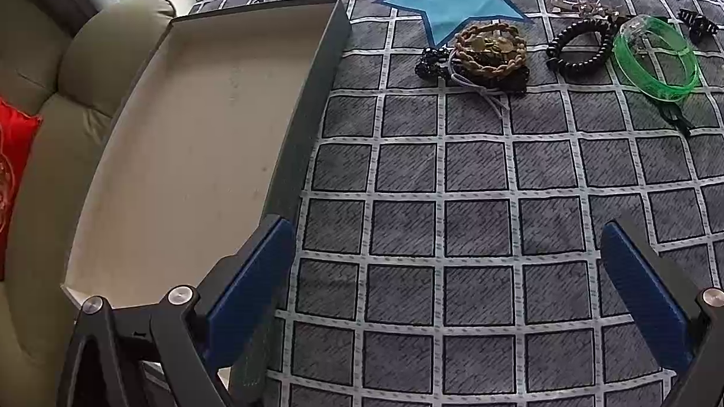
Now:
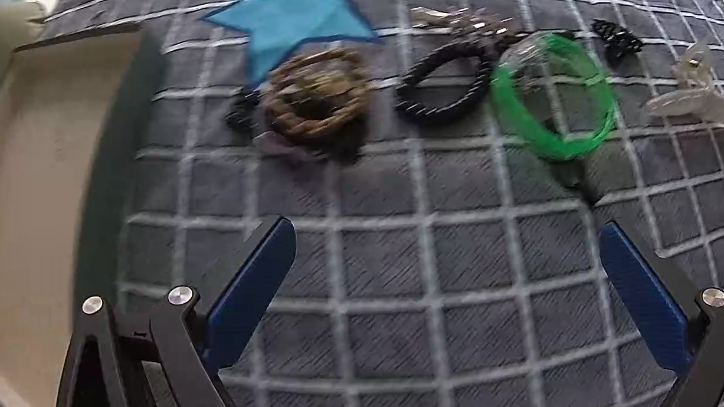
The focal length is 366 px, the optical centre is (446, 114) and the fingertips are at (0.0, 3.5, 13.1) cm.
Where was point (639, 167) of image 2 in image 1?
[720, 113]
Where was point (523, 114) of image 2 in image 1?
[637, 67]
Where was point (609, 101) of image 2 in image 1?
[695, 65]
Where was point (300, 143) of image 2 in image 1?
[480, 83]
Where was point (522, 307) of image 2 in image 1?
[644, 201]
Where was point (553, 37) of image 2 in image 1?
[652, 19]
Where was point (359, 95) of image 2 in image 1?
[522, 53]
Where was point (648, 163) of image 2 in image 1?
out of view
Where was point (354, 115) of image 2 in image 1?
[520, 65]
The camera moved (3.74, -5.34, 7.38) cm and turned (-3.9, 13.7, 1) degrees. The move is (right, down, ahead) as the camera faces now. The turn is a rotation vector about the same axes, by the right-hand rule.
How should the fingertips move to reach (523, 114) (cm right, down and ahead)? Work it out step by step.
Same point in image 1: (637, 67)
Lens distortion: too large to triangulate
Depth ≈ 18.2 cm
Right of the camera = (x − centre x) × depth ÷ focal length = (523 − 446) × 18.2 ÷ 366 = 3.8 cm
Down from the camera = (y − centre y) × depth ÷ focal length = (114 − 114) × 18.2 ÷ 366 = 0.0 cm
From the fingertips = (right, down, depth) − fingertips = (3.8, 0.0, 18.2) − (0.0, 3.5, 13.1) = (3.8, -3.5, 5.1) cm
Would closing now pinch that exact spot? no
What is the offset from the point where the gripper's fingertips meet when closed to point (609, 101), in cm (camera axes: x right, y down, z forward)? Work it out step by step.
Same point in image 1: (695, 65)
Lens distortion: too large to triangulate
Depth ≈ 20.7 cm
Right of the camera ≈ 10.0 cm
Down from the camera ≈ -0.8 cm
From the fingertips = (right, down, depth) − fingertips = (10.0, -0.8, 20.7) − (0.0, 3.5, 13.1) = (10.0, -4.3, 7.6) cm
Would closing now pinch that exact spot? no
